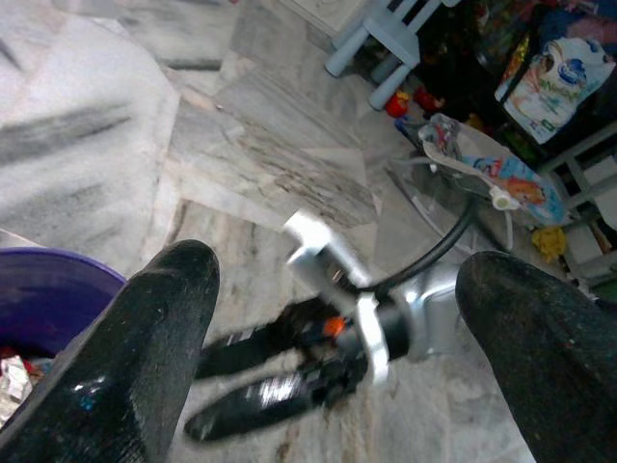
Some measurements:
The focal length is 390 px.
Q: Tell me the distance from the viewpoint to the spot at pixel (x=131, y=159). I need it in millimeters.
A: 938 millimeters or so.
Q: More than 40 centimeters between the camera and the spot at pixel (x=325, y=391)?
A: no
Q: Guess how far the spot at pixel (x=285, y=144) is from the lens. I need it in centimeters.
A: Depth: 132.4 centimeters.
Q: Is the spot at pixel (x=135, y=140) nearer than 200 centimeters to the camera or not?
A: yes
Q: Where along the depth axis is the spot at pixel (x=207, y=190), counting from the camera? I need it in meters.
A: 1.033 meters.
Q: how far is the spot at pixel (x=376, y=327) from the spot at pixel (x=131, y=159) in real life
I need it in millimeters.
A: Roughly 881 millimeters.
